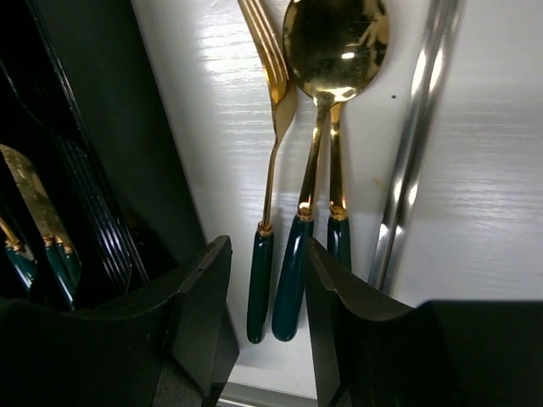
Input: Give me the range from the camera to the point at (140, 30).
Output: 154 millimetres
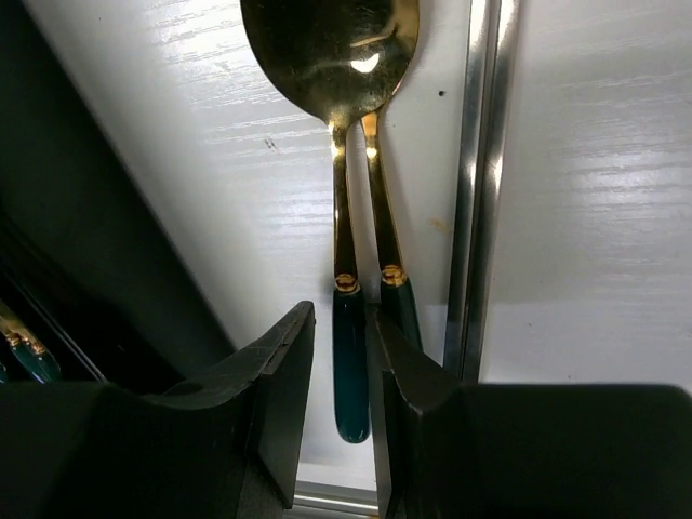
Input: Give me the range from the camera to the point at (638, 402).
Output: 32 millimetres
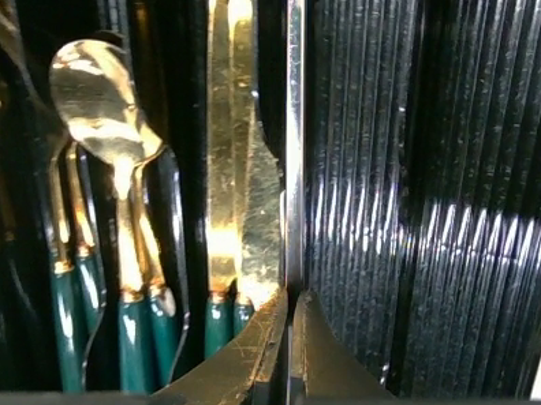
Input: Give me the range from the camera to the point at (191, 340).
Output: 230 millimetres
